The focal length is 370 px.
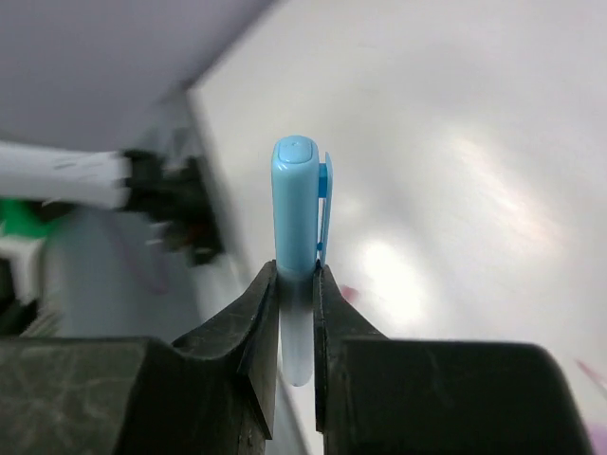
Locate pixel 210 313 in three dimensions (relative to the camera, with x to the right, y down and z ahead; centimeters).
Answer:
(-15.4, 13.4, 56.7)

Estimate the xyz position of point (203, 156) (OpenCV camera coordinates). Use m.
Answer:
(-0.189, -0.121, 0.656)

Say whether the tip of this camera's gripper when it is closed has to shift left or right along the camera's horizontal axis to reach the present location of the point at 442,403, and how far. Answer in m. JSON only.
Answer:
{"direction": "right", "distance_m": 0.016}

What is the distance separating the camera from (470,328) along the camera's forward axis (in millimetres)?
367

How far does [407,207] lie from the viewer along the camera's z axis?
0.433m

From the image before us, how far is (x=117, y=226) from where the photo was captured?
77.5cm

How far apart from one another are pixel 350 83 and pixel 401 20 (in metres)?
0.105

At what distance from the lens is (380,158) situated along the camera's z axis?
46.7 cm

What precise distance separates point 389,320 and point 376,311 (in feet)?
0.062

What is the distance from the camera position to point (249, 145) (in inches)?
23.91

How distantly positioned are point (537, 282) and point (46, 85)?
0.814 m

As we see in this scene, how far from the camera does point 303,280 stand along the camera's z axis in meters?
0.134

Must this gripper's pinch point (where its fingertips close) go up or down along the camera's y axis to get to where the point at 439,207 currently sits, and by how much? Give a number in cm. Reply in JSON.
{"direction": "up", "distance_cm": 3.9}

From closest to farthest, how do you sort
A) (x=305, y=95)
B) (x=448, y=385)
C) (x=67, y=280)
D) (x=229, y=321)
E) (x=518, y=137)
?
(x=448, y=385) < (x=229, y=321) < (x=518, y=137) < (x=305, y=95) < (x=67, y=280)

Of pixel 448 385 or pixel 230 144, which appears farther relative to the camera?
pixel 230 144

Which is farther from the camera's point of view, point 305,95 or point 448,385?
point 305,95

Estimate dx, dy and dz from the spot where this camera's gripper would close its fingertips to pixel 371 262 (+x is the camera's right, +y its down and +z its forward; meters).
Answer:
(0.077, 0.025, 0.294)

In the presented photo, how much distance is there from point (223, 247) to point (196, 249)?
0.051m

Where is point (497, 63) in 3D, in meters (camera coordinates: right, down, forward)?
(0.208, -0.182, 0.412)

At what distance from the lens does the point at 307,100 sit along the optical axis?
1.832ft

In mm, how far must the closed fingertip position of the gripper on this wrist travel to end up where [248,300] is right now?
48

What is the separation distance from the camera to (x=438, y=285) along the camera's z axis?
39.4 cm

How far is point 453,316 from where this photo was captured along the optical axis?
0.379 metres

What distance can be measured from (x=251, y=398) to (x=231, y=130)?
612 millimetres

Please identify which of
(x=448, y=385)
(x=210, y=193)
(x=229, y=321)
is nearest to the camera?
(x=448, y=385)

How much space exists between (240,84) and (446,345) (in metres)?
0.687
